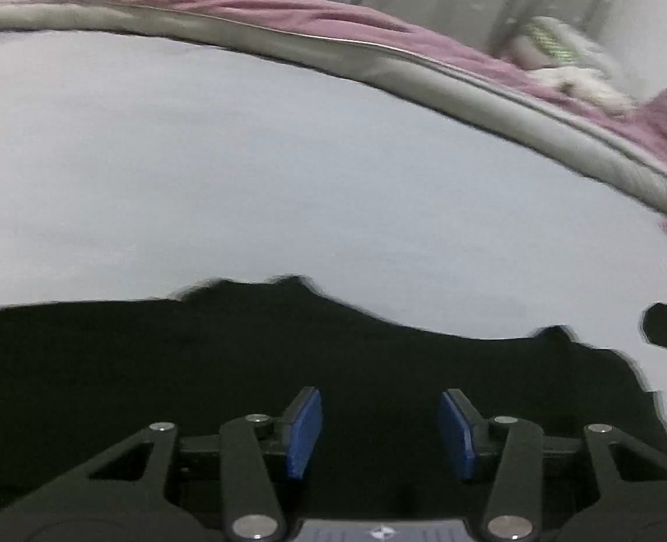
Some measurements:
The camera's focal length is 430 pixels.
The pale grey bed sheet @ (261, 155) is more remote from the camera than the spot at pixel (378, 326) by 6 in.
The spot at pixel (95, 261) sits 10 in from the camera.
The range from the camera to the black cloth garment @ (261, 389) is 8 in.
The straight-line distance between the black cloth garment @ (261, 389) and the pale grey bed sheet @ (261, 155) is 11 in.
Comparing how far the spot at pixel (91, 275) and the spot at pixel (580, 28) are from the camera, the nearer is the spot at pixel (91, 275).
